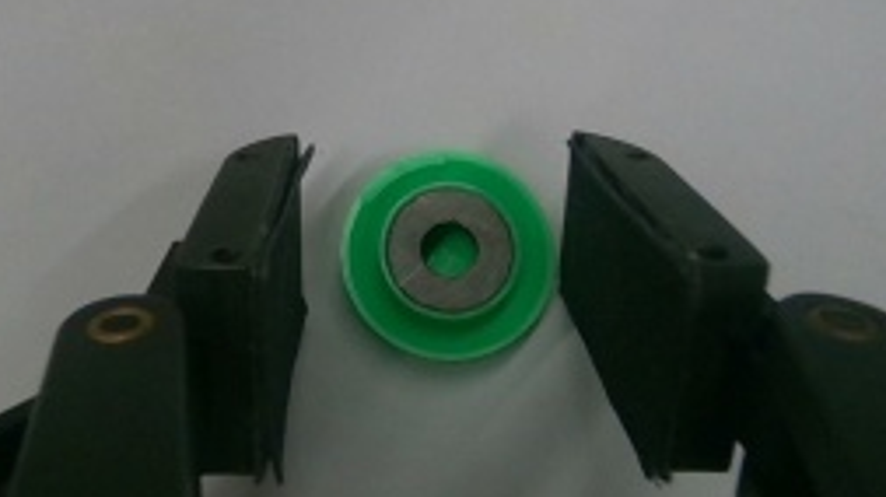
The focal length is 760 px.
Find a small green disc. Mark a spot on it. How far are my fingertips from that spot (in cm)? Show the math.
Where the fingertips would meet: pixel (423, 204), depth ≈ 11.4 cm
Small green disc: pixel (446, 337), depth ≈ 10.3 cm
Forward = object depth - fingertip depth = 10.3 - 11.4 = -1.1 cm
Right of the fingertips ≈ 0.2 cm
Down from the fingertips ≈ 1.8 cm
Distance = √(forward² + right² + down²) = √((-1.1)² + 0.2² + 1.8²) = 2.1 cm
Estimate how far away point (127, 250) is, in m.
0.110
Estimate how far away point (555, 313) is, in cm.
10.8
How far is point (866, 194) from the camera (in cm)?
11.4
